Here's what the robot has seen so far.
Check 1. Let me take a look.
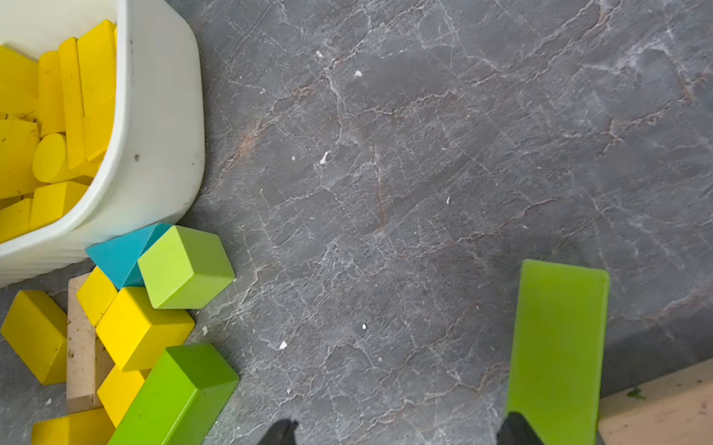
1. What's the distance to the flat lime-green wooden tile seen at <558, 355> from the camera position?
approx. 13.1 centimetres
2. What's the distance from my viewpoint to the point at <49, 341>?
approx. 26.8 centimetres
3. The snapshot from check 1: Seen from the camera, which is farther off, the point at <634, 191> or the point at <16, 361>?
the point at <16, 361>
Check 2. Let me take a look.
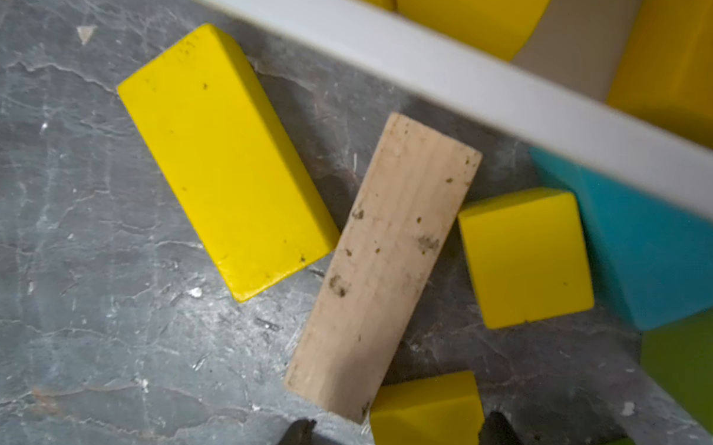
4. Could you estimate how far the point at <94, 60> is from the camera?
approx. 12.3 centimetres
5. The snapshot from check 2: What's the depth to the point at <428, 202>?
approx. 9.7 centimetres
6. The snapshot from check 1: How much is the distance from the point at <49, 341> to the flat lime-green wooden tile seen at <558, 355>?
approx. 29.7 centimetres
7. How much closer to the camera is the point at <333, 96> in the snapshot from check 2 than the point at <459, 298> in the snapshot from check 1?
6.5 centimetres
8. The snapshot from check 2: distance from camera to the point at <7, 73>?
approx. 12.8 centimetres
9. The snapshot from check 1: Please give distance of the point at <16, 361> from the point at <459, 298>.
approx. 31.7 centimetres
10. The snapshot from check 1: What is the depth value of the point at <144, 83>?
approx. 21.0 centimetres
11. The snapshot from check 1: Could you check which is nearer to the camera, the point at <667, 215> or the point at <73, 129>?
the point at <667, 215>
